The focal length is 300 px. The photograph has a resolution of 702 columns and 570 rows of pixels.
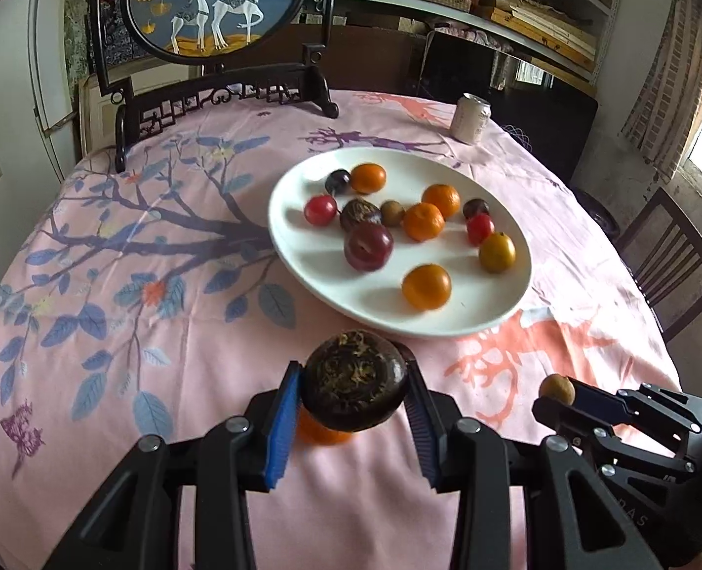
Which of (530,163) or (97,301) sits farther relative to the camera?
(530,163)

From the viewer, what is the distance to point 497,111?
1.90 meters

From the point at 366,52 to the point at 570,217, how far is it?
38.87 inches

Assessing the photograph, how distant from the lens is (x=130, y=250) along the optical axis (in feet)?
0.80

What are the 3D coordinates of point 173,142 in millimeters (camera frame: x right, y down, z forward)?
(-278, -225, 378)

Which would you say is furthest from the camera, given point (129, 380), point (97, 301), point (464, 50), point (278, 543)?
point (464, 50)

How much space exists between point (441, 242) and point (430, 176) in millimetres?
105

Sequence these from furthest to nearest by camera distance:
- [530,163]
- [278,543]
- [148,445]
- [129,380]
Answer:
[530,163]
[129,380]
[278,543]
[148,445]

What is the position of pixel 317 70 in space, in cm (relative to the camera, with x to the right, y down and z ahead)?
(-6.2, -39.2, 45.1)

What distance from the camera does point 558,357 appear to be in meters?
0.23

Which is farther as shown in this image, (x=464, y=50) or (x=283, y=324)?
(x=464, y=50)

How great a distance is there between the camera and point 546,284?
285 millimetres

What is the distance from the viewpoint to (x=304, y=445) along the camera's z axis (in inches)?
6.58

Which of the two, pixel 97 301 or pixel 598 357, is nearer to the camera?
pixel 97 301

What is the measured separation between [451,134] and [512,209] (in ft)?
0.76

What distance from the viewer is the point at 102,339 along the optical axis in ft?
0.60

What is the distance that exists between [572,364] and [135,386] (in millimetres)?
367

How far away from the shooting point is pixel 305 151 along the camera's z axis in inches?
14.77

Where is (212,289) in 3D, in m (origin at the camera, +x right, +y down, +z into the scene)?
(-0.113, 0.003, 0.229)

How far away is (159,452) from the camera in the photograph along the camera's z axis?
0.06 meters

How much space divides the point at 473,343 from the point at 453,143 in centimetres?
39.2

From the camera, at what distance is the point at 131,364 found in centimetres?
17.6

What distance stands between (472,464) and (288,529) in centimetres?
13.9
